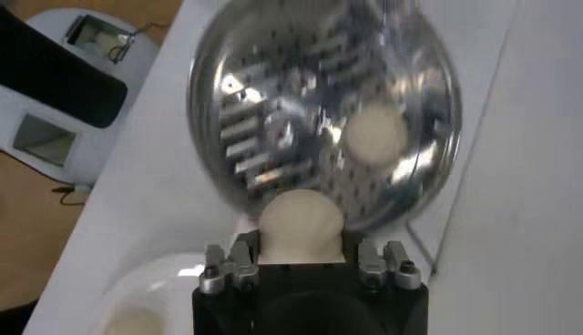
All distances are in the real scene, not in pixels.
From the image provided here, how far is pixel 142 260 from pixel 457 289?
54.9cm

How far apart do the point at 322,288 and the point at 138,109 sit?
1.564 ft

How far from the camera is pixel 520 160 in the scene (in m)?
0.58

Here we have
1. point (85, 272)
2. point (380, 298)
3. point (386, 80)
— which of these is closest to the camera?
point (380, 298)

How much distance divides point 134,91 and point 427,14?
2.975ft

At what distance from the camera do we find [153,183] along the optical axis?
494 mm

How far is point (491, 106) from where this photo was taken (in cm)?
58.6

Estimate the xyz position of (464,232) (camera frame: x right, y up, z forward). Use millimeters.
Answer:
(316, -111, 553)

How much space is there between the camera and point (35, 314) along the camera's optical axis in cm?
45.3

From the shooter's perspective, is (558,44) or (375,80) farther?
(558,44)

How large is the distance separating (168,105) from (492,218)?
62.3 cm

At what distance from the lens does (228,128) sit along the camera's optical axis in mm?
366

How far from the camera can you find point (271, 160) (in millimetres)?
374

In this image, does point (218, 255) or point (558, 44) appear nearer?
point (218, 255)

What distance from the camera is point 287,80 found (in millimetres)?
380

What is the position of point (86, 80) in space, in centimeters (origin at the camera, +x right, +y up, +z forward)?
(-62.0, 27.7, 89.1)

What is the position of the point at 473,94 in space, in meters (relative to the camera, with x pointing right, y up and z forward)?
(0.353, 0.155, 0.586)

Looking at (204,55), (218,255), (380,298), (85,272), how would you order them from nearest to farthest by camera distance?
(380,298) < (218,255) < (204,55) < (85,272)

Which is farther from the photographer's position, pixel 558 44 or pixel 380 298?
pixel 558 44

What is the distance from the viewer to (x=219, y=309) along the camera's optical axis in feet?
0.44

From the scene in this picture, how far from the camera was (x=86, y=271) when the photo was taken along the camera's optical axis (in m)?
0.47

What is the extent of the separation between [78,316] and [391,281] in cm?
51.8

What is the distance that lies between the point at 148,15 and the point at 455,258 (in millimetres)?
1254
